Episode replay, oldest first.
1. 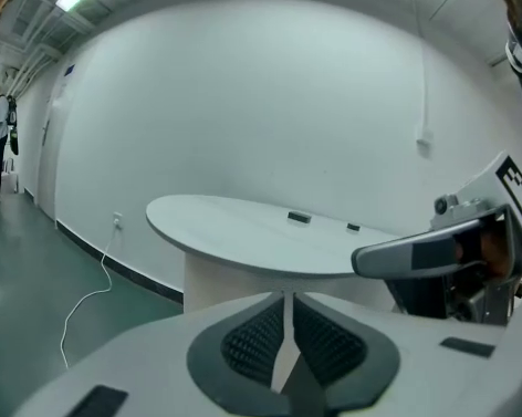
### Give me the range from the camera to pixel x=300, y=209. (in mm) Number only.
810

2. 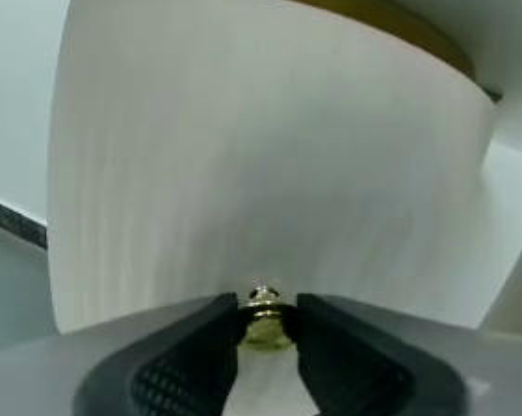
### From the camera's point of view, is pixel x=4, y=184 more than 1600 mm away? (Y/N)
N

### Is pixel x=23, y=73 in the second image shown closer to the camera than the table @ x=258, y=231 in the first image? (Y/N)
N

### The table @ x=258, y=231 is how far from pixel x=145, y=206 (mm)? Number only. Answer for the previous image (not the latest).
987

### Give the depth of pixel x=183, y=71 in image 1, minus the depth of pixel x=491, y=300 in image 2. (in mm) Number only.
260

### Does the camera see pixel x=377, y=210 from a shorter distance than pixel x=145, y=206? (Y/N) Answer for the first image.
Y

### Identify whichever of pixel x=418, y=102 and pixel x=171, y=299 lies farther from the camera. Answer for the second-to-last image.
pixel x=171, y=299

